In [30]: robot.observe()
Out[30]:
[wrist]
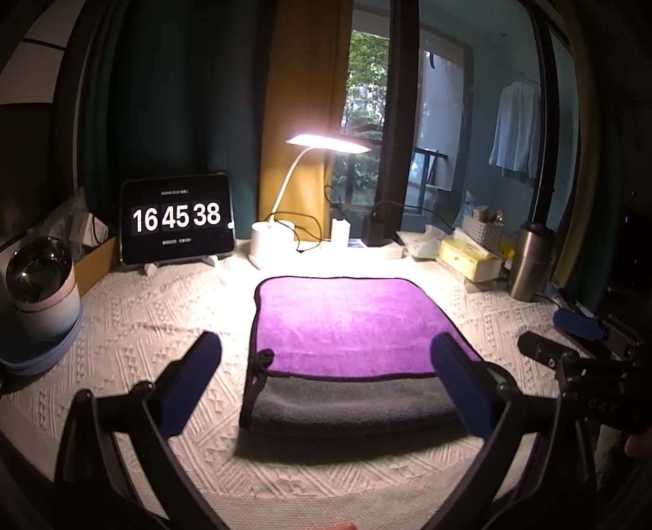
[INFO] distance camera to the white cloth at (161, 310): 32 cm.
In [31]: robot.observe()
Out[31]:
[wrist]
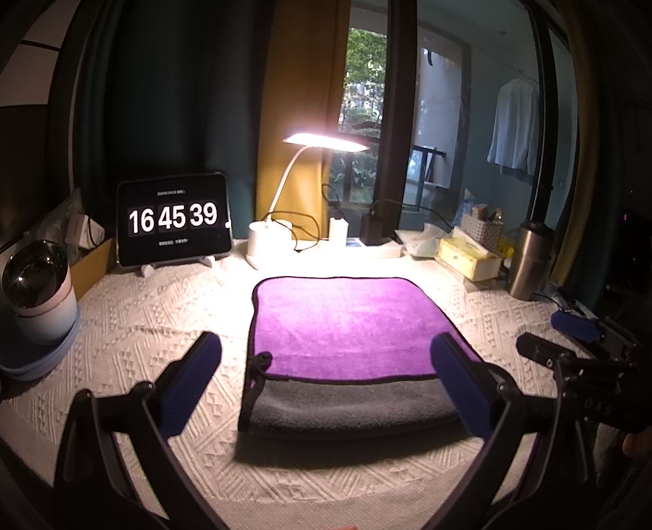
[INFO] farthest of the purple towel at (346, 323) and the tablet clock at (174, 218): The tablet clock.
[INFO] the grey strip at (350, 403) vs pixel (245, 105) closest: The grey strip at (350, 403).
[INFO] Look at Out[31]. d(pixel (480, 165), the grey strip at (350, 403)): 248 cm.
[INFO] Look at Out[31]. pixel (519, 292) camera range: 43 cm.
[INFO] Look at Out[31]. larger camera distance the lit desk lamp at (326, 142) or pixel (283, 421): The lit desk lamp at (326, 142).
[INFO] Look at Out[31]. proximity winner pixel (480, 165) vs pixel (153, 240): Pixel (153, 240).
